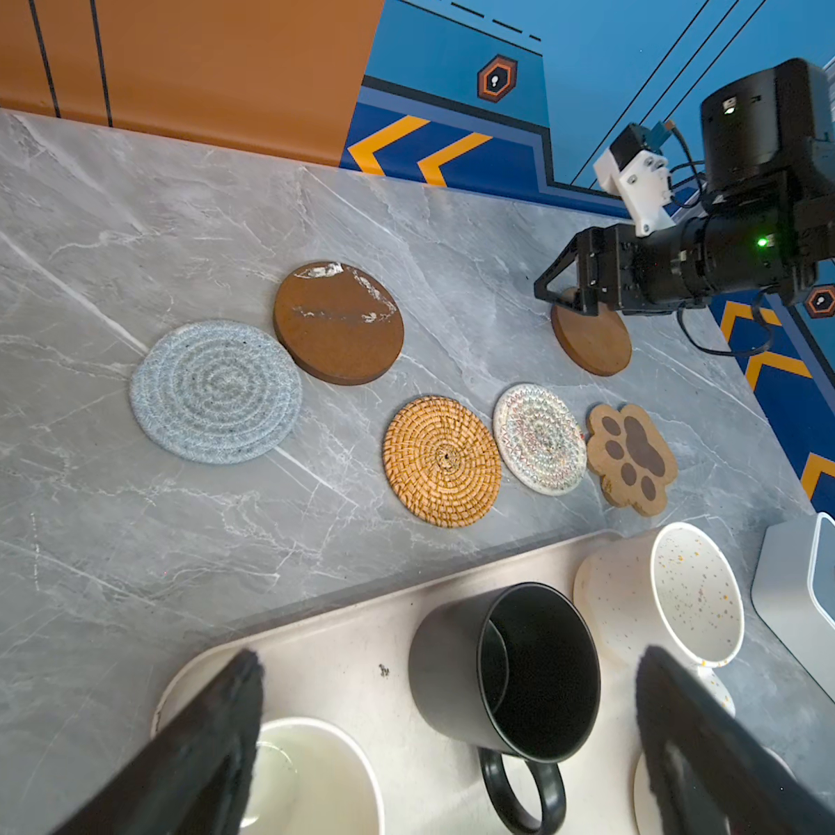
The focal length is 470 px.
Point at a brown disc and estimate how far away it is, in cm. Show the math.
Location: (337, 314)
Edge pixels: (295, 269), (380, 375)
Size in pixels = sqrt((380 - 295)**2 + (375 - 269)**2) = 136 px
Actual size ~ 11.0 cm
Distance = focal length * actual size / size in pixels = 470 * 11.0 / 136 = 38.0 cm
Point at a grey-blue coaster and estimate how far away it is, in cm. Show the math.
Location: (216, 384)
Edge pixels: (215, 320), (215, 463)
Size in pixels = 463 - 320 = 143 px
Actual size ~ 10.4 cm
Distance = focal length * actual size / size in pixels = 470 * 10.4 / 143 = 34.2 cm
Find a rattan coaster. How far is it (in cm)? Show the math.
Location: (443, 465)
Edge pixels: (396, 416), (489, 509)
Size in pixels = sqrt((489 - 396)**2 + (509 - 416)**2) = 132 px
Actual size ~ 10.6 cm
Distance = focal length * actual size / size in pixels = 470 * 10.6 / 132 = 37.7 cm
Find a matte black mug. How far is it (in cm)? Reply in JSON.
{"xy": [503, 656], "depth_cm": 34.0}
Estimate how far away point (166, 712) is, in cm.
24.8
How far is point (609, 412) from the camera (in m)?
0.505
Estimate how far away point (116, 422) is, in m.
0.298
